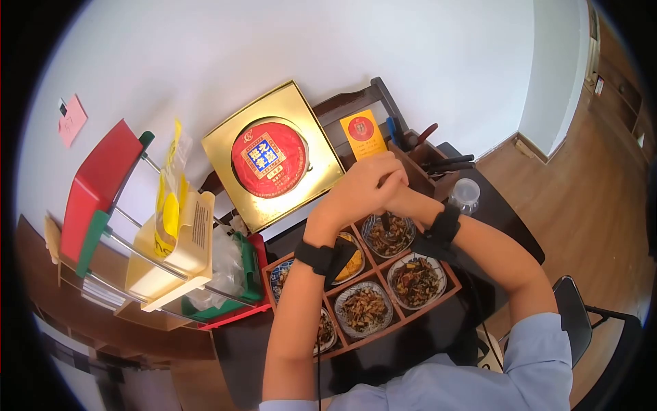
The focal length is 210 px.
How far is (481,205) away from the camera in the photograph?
1.232 metres

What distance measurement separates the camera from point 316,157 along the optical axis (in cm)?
48.5

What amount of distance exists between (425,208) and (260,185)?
14.55 inches

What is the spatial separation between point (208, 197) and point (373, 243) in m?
0.347

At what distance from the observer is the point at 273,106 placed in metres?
0.448

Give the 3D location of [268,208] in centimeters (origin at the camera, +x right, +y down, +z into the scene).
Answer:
(-17.8, 0.0, 50.1)

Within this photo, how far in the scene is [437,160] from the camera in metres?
0.402

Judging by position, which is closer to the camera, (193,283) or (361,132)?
(193,283)

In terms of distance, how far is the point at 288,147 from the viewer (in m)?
0.461

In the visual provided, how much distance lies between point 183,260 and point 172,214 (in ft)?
0.261

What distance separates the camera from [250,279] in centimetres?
41.9

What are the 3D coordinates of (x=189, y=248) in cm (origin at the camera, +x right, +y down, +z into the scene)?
(-23.4, 6.1, 26.2)

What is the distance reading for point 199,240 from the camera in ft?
0.938

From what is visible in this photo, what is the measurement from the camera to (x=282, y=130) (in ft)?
1.486

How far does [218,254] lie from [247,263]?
2.90 inches

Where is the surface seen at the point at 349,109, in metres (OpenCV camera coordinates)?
(0.024, -0.261, 0.510)

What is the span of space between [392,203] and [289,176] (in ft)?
0.978

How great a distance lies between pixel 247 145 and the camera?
1.454 feet

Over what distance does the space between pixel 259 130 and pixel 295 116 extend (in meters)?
0.092
